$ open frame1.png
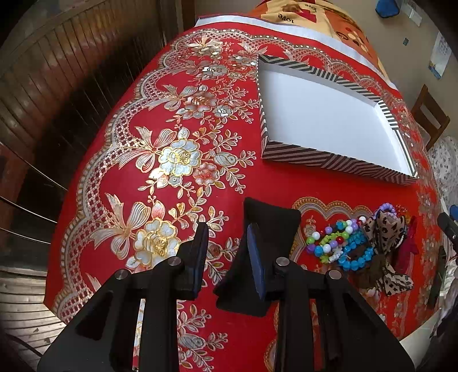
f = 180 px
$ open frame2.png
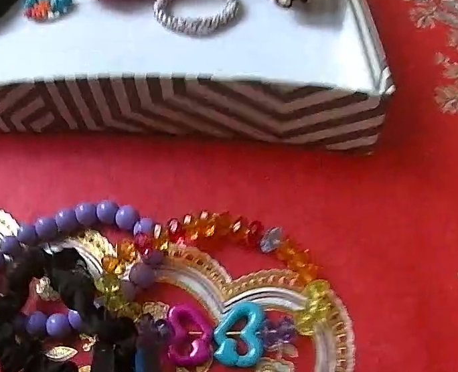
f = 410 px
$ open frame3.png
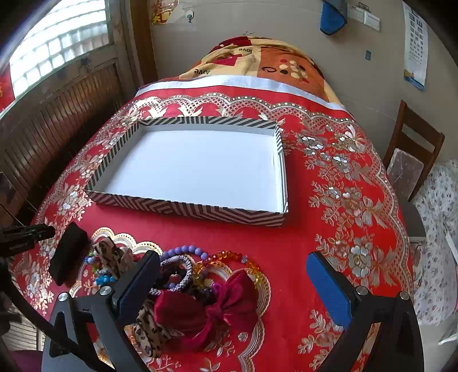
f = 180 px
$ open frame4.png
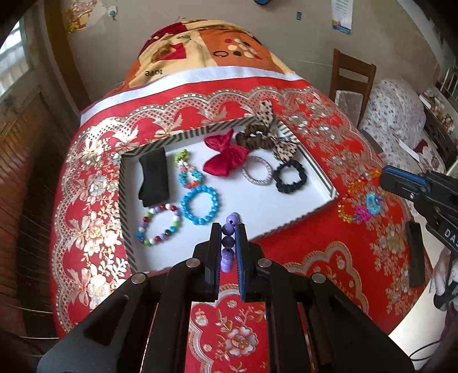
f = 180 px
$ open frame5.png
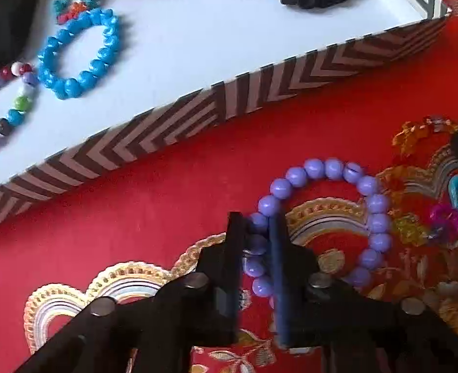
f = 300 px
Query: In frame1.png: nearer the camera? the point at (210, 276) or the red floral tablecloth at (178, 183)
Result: point at (210, 276)
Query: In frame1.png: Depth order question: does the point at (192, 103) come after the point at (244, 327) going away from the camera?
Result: yes
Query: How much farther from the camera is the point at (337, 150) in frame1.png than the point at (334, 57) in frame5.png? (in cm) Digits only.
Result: 10.4
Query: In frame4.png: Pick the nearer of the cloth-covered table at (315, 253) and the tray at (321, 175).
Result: cloth-covered table
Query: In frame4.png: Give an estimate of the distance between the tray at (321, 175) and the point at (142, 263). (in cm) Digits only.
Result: 32.0
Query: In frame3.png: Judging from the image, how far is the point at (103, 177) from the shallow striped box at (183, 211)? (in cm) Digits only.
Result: 20.0
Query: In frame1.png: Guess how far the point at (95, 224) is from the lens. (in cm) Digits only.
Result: 16.5
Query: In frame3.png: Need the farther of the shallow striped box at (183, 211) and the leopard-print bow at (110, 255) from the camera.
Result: shallow striped box
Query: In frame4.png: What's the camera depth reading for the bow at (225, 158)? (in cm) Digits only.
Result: 30.0
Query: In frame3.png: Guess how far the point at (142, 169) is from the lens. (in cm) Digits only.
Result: 30.0
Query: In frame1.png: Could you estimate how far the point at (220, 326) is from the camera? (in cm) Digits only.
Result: 13.5
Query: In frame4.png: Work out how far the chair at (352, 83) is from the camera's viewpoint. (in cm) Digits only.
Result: 70.6
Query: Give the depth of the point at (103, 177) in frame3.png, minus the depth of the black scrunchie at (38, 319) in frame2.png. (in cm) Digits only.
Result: 14.4
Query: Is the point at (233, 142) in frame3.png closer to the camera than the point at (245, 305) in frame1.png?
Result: no
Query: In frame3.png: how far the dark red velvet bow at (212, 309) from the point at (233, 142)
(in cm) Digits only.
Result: 29.5
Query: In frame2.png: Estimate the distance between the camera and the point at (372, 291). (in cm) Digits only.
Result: 14.7
